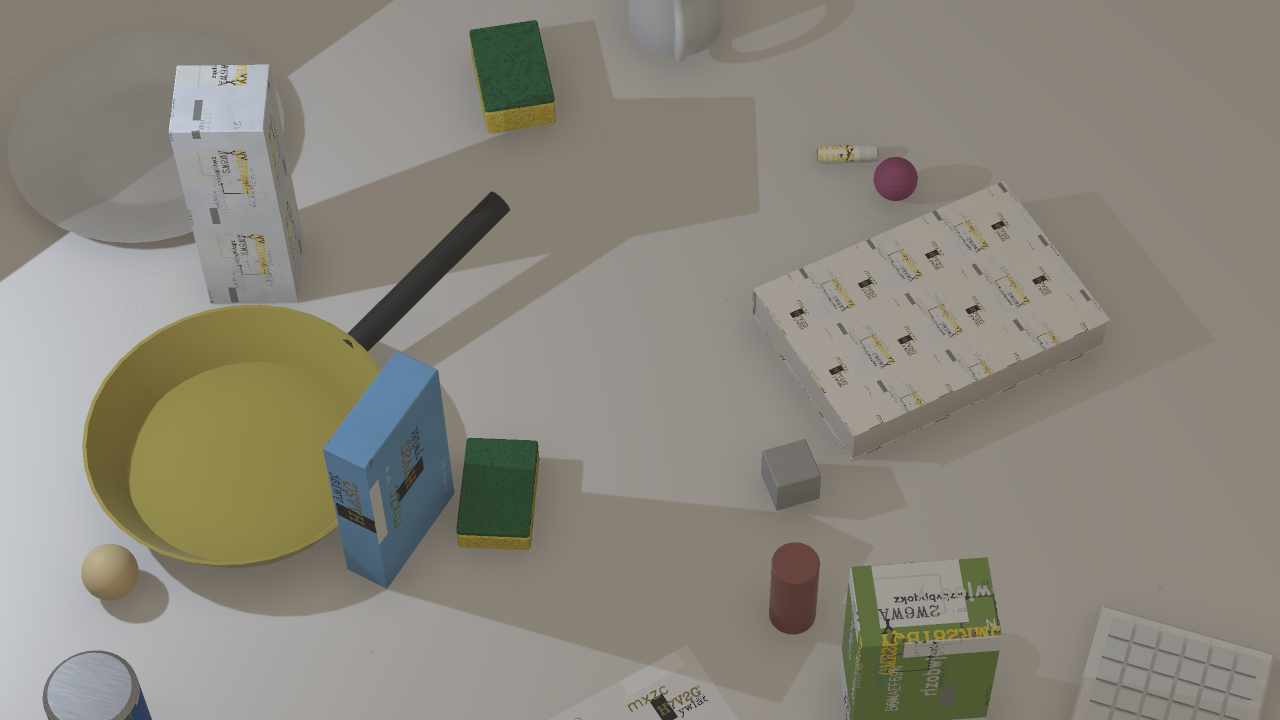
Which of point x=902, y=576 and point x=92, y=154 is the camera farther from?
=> It's point x=92, y=154.
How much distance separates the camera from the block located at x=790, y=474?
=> It's 2.04 m away.
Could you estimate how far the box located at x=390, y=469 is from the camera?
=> About 1.93 m from the camera.
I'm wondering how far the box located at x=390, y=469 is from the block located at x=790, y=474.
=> The distance is about 0.31 m.
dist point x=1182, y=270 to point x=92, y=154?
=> Looks like 0.92 m.
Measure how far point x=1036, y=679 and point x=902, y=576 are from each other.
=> Looks like 0.19 m.
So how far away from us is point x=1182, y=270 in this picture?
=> About 2.19 m from the camera.
